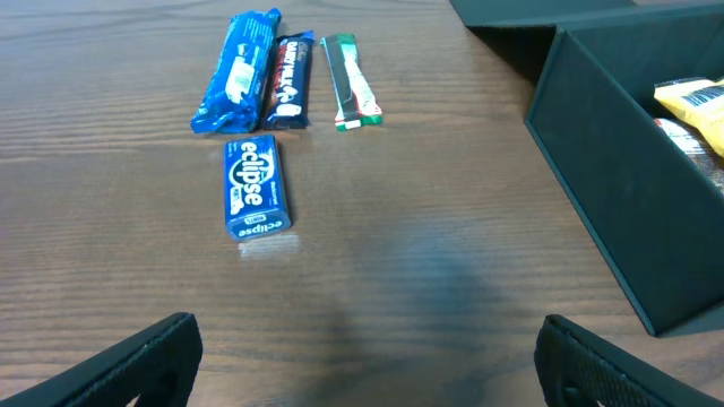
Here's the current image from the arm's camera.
(1) Please identify which of point x=226, y=315 and point x=664, y=279 is nearest the camera.
Solution: point x=664, y=279
(2) Please identify which of point x=390, y=72 and point x=556, y=65 is nearest the camera.
Solution: point x=556, y=65
(3) Please identify which of point x=414, y=243 and point x=414, y=322 is nearest the camera.
Solution: point x=414, y=322
(4) How far from the camera would you say point x=118, y=250 is (centimeters)?
Solution: 24.8 centimeters
